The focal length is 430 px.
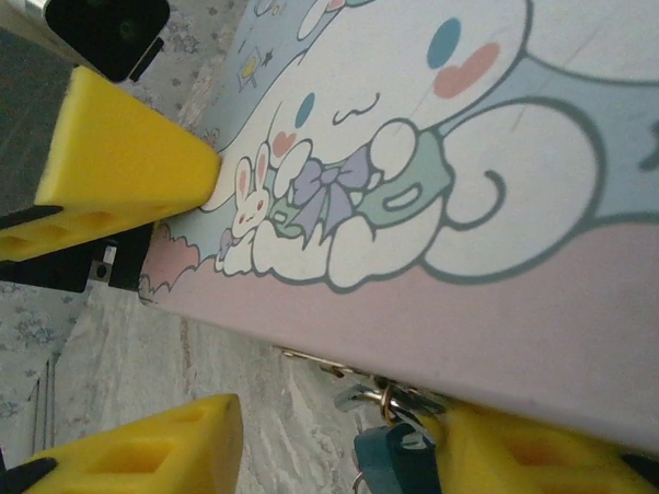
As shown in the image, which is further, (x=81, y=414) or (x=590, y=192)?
(x=81, y=414)

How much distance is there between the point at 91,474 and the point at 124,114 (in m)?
0.08

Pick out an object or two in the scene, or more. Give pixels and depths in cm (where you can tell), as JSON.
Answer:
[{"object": "tiny blue-teal padlock", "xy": [395, 469]}, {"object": "pastel cartoon tin", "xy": [495, 151], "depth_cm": 4.2}]

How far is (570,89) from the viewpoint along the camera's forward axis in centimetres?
3.8

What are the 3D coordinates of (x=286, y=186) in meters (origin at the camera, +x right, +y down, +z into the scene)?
(-0.008, -0.011, 0.077)

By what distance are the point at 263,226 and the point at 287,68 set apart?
4.4cm

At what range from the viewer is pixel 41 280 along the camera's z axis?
153mm

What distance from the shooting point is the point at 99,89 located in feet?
0.33

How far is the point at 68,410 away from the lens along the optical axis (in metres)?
0.43

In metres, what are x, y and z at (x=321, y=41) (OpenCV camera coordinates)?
(-0.002, -0.043, 0.090)

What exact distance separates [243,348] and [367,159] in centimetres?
17.5

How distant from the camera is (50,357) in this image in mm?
610

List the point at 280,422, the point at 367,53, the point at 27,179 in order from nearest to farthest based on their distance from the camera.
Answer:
1. the point at 367,53
2. the point at 27,179
3. the point at 280,422

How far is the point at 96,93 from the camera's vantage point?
99 millimetres

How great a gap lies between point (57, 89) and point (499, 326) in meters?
0.11

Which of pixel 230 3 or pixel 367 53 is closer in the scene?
pixel 367 53

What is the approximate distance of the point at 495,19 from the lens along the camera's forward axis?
0.161ft

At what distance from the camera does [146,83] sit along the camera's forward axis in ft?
1.95
